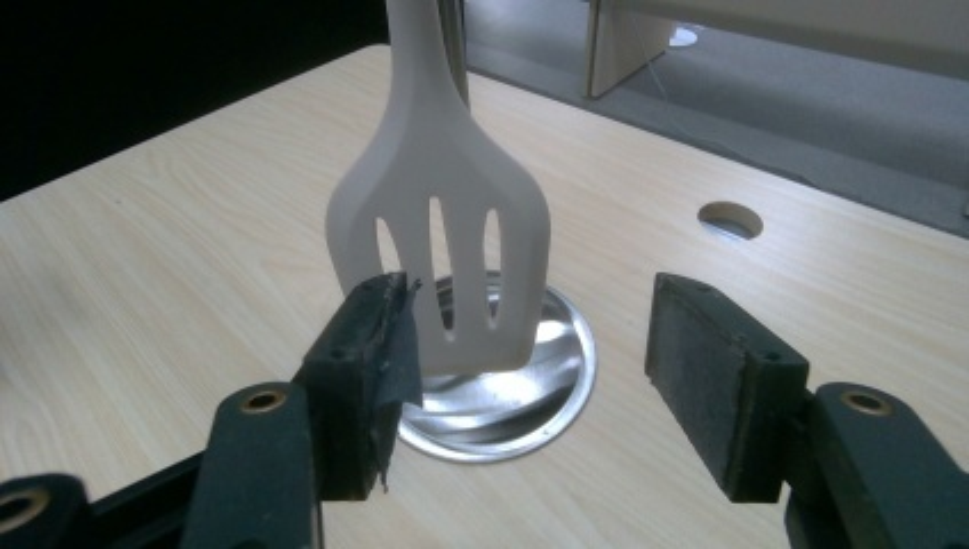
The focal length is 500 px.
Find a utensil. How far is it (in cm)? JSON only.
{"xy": [433, 158], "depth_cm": 15.7}
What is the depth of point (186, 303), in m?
0.373
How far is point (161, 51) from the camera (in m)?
0.852
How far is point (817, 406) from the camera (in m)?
0.066
